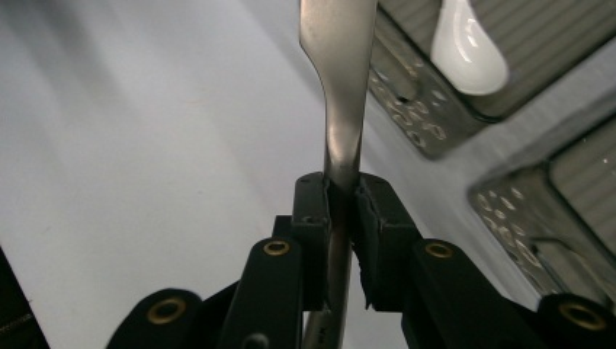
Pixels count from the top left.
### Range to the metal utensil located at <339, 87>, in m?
0.091 m

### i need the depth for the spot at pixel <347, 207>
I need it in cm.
10.1 cm

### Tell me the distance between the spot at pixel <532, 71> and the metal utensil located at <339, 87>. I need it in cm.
18.6 cm

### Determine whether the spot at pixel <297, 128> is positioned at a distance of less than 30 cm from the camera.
yes

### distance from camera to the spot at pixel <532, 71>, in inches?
8.1 in

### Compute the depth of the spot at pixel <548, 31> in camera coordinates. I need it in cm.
21.1 cm

